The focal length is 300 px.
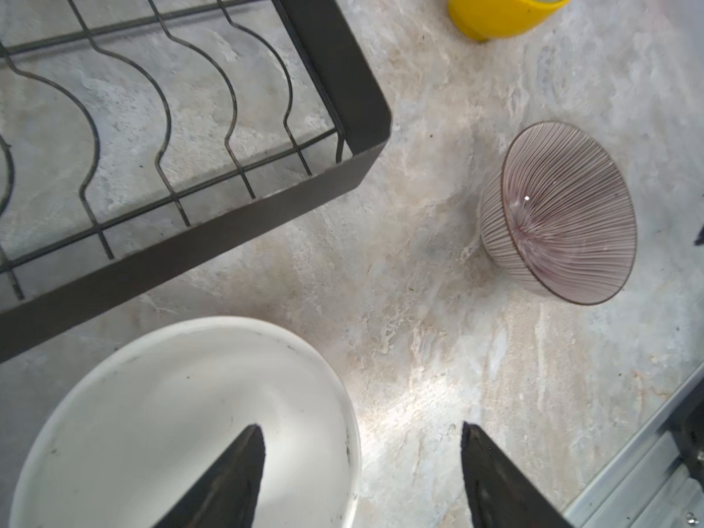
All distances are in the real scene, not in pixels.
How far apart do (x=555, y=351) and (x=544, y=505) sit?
8.21 inches

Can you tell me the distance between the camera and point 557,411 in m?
0.218

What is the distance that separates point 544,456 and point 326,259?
20.9cm

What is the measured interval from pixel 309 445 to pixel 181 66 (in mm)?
218

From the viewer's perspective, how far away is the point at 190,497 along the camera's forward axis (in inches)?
2.58

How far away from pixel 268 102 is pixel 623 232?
10.00 inches

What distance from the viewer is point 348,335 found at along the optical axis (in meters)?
0.186

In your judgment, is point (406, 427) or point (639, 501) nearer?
point (406, 427)

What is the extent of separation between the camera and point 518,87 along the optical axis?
0.849ft

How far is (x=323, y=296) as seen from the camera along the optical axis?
7.31 inches

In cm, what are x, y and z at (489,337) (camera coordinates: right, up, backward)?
(10.2, -5.1, -21.3)

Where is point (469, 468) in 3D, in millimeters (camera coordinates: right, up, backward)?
(35, -57, -86)

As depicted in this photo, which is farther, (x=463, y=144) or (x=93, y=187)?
(x=463, y=144)

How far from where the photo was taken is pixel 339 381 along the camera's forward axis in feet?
0.428

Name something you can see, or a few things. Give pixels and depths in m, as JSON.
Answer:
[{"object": "table", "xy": [429, 297], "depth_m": 0.204}]

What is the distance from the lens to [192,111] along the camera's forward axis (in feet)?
0.584

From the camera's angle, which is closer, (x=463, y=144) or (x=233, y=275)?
(x=233, y=275)

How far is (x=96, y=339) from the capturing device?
153 millimetres
